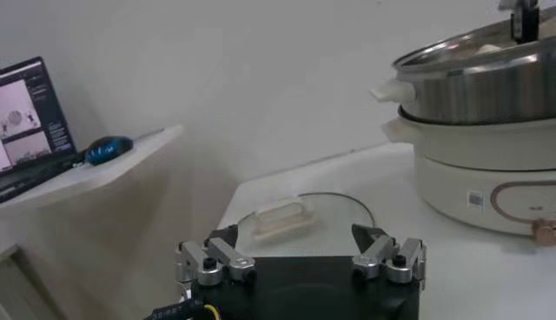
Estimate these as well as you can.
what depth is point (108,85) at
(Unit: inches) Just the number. 29.6
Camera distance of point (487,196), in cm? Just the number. 32.8
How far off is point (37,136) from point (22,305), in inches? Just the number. 28.3
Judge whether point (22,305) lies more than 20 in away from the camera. Yes.
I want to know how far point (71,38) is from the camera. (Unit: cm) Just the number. 72.0
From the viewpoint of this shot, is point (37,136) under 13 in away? No.
